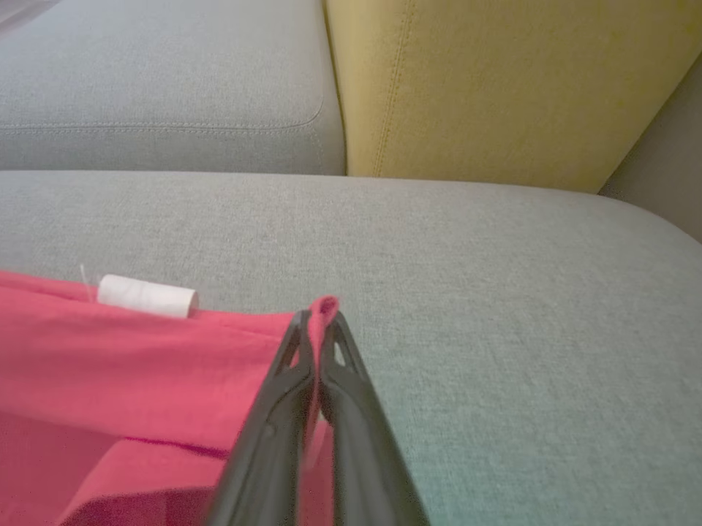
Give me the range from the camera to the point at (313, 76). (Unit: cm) 52.5 cm
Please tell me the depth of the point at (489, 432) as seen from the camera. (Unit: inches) 6.3 in
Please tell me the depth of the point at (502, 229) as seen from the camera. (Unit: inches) 11.0 in
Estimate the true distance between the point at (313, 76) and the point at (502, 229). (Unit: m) 0.381 m
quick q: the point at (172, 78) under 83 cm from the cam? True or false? true
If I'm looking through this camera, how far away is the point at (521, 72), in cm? 35.3 cm
